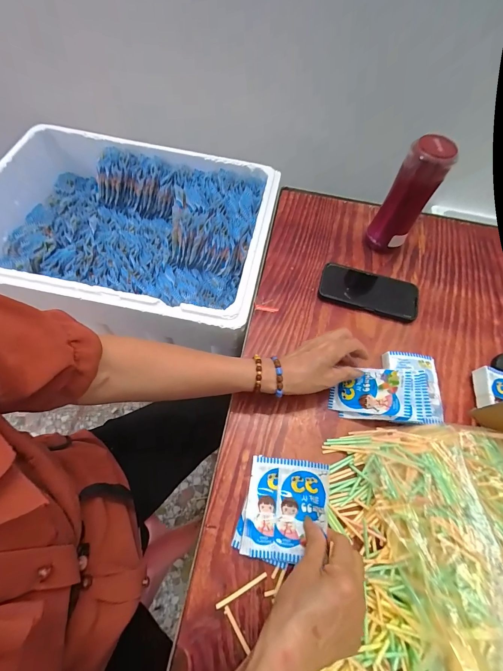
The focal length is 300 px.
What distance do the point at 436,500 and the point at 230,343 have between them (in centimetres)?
34.7

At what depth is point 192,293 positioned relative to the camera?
63.4cm

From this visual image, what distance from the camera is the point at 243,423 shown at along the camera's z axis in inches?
16.37

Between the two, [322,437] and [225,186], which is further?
[225,186]

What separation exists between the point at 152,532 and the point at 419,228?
0.783 m

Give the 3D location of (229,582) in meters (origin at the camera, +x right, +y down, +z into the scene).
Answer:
(-0.024, 0.276, 0.331)

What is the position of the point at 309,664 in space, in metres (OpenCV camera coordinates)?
(0.048, 0.268, 0.242)

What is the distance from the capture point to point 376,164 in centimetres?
63.0

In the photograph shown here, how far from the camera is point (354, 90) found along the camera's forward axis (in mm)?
443

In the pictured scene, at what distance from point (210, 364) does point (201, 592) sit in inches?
9.71

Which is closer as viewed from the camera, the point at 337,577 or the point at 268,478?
the point at 337,577

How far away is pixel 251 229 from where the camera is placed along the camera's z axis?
58.0 cm

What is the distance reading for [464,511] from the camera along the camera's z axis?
0.318m

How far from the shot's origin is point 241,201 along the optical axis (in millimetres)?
624

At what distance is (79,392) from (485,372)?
53.6cm

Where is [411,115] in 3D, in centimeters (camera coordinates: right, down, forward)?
(29.0, -39.8, 53.7)

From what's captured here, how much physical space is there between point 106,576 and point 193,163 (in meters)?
0.741

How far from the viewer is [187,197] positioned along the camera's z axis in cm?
65.0

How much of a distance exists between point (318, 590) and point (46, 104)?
36.88 inches

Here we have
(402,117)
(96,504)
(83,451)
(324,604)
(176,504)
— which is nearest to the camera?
(324,604)

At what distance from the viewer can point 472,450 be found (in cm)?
36.6

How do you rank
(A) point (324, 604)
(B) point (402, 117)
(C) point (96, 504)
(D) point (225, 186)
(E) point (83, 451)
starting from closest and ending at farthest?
1. (A) point (324, 604)
2. (C) point (96, 504)
3. (E) point (83, 451)
4. (B) point (402, 117)
5. (D) point (225, 186)

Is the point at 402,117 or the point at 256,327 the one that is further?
the point at 402,117
